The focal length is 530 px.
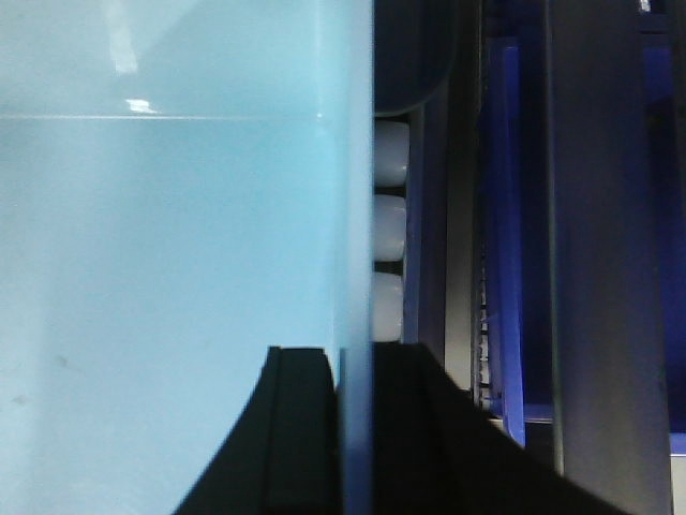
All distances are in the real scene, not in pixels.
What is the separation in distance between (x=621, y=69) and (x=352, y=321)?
0.195 meters

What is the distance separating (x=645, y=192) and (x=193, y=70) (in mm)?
189

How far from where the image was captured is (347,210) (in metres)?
0.107

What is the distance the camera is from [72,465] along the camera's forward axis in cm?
20.1

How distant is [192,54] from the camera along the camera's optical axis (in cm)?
20.6

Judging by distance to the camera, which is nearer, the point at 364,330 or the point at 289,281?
the point at 364,330

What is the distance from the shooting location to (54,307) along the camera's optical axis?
206 millimetres

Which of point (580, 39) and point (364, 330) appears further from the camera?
point (580, 39)

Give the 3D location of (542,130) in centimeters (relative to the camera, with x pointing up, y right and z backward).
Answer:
(4.9, 8.9, -23.8)

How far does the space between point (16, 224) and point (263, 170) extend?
97 millimetres

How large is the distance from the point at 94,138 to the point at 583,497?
0.710ft

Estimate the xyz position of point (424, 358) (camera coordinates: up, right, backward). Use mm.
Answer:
(-23, 15, -100)

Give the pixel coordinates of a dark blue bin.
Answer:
[504, 236]

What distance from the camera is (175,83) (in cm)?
21.7

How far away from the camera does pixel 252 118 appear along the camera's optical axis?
226mm

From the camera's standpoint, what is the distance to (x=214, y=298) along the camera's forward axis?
210 mm

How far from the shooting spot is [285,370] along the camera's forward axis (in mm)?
98
